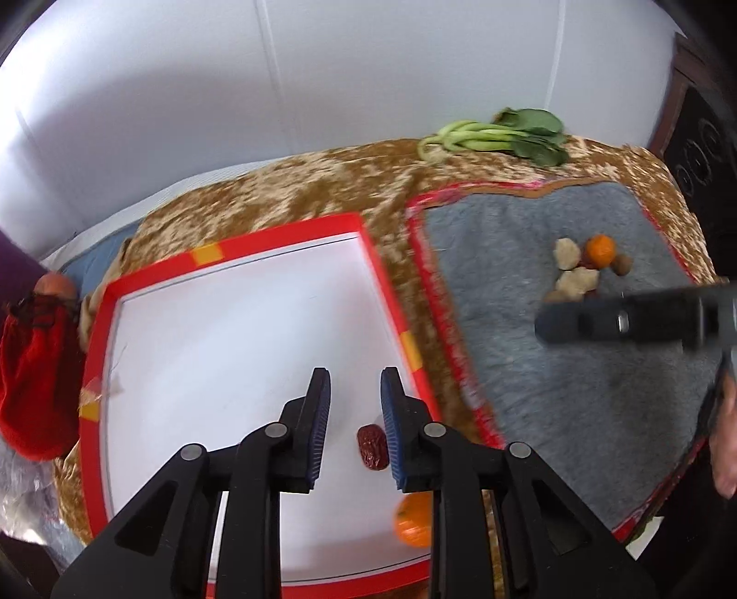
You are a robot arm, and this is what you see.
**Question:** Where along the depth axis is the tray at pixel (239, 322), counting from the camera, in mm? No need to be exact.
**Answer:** 206mm from the camera.

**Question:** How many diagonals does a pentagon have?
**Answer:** A pentagon has five diagonals.

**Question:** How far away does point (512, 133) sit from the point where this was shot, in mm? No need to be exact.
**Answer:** Roughly 288mm from the viewpoint.

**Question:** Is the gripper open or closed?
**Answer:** It's open.

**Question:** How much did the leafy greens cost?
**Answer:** I can't tell what the greens cost from a photo.

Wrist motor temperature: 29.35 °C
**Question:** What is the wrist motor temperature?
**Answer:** The wrist motor temperature is 29.35 °C.

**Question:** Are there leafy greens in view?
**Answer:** Yes, there is a bunch of leafy greens near the back.

